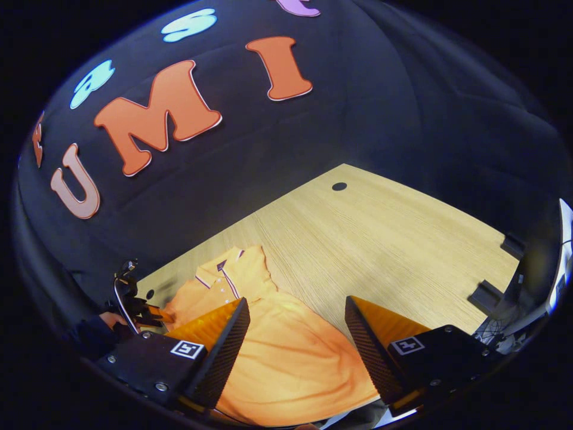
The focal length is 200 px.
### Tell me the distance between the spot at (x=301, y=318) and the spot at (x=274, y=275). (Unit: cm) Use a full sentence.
Between the spot at (x=301, y=318) and the spot at (x=274, y=275), the distance is 14.2 cm.

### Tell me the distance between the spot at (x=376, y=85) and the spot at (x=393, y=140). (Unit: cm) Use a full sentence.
Between the spot at (x=376, y=85) and the spot at (x=393, y=140), the distance is 29.0 cm.

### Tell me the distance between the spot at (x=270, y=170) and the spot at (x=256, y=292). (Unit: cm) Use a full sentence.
Between the spot at (x=270, y=170) and the spot at (x=256, y=292), the distance is 45.1 cm.

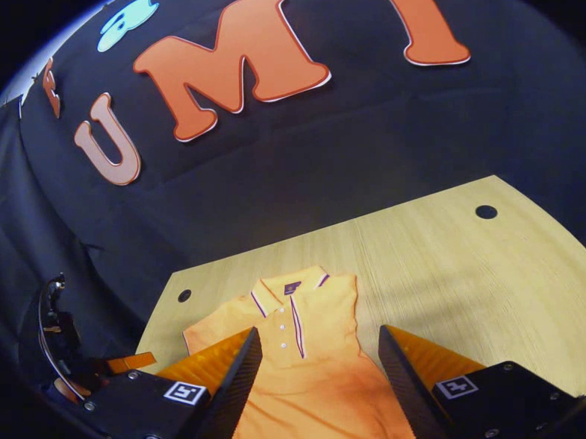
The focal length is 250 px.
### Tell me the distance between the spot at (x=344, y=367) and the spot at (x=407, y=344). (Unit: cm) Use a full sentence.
Between the spot at (x=344, y=367) and the spot at (x=407, y=344), the distance is 24.1 cm.

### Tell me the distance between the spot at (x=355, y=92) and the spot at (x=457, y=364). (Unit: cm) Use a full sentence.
Between the spot at (x=355, y=92) and the spot at (x=457, y=364), the distance is 49.5 cm.

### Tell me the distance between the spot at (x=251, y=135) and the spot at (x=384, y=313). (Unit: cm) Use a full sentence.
Between the spot at (x=251, y=135) and the spot at (x=384, y=313), the distance is 46.9 cm.

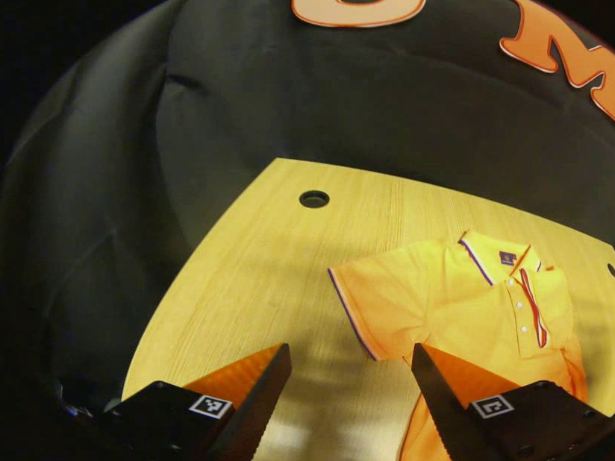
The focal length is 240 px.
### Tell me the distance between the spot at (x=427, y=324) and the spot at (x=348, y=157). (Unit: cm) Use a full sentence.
Between the spot at (x=427, y=324) and the spot at (x=348, y=157), the distance is 41.8 cm.

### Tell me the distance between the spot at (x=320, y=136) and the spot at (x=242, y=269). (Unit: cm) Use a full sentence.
Between the spot at (x=320, y=136) and the spot at (x=242, y=269), the distance is 35.5 cm.

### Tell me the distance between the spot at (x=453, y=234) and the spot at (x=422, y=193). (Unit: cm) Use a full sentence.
Between the spot at (x=453, y=234) and the spot at (x=422, y=193), the distance is 13.1 cm.

